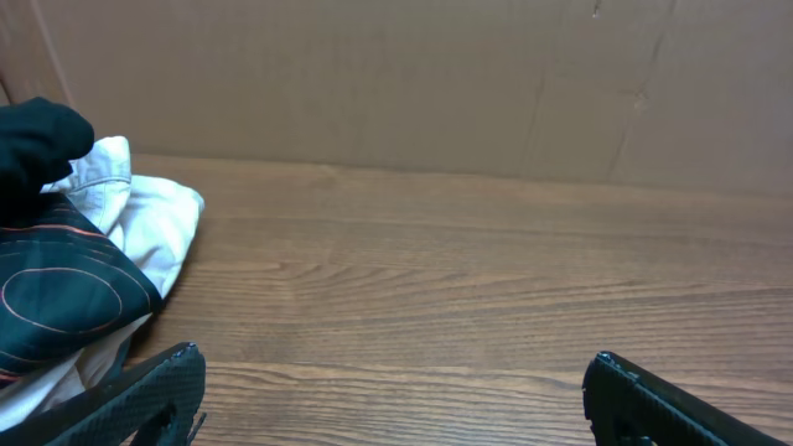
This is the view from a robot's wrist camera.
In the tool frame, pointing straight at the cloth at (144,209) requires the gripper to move down.
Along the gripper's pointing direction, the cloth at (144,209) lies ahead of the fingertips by 245 mm.
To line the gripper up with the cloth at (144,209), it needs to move 220 mm to the left.
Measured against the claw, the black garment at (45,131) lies left.
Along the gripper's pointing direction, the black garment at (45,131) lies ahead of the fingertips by 165 mm.
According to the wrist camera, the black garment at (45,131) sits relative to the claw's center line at 17 mm up.
